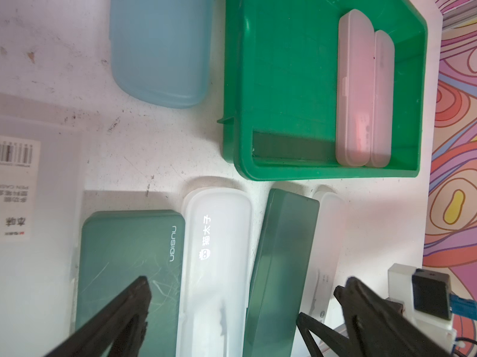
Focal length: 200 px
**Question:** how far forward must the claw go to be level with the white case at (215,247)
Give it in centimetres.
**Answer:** 7.9cm

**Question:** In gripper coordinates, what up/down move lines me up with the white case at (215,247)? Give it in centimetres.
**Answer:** 5.5cm down

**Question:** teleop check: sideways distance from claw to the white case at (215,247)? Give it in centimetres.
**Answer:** 2.8cm to the left

